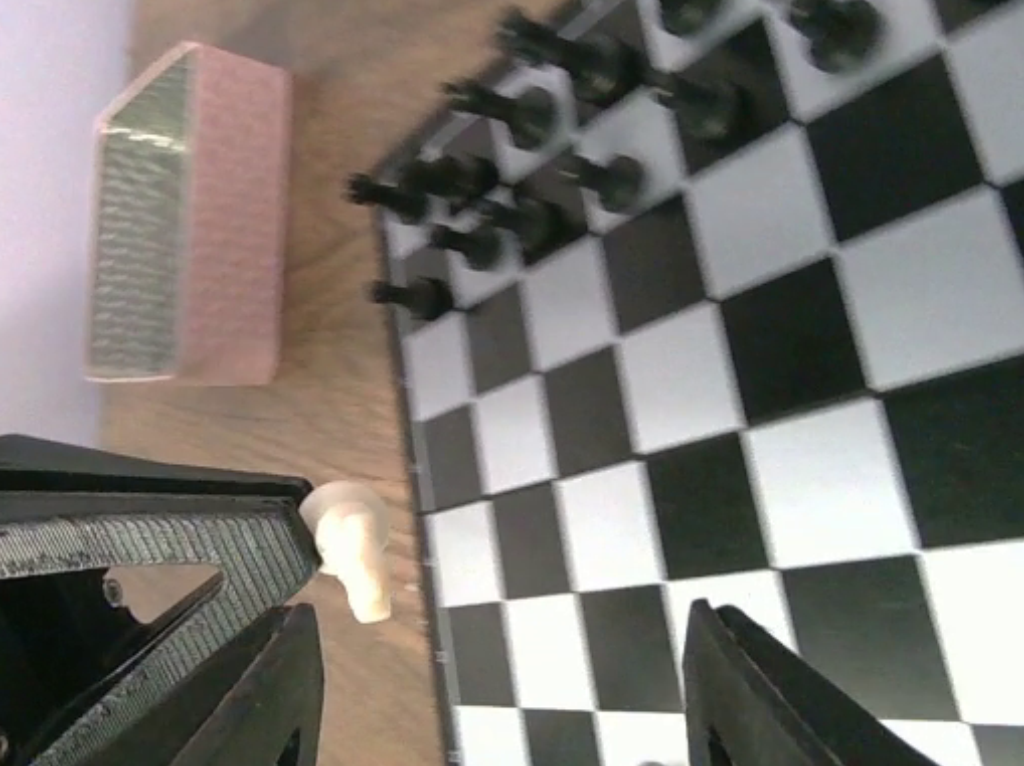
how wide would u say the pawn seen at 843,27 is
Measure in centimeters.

Approximately 1.4 centimetres.

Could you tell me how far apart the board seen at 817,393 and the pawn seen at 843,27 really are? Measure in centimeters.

Approximately 7.7 centimetres.

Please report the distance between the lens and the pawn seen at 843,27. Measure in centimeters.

Approximately 16.2 centimetres.

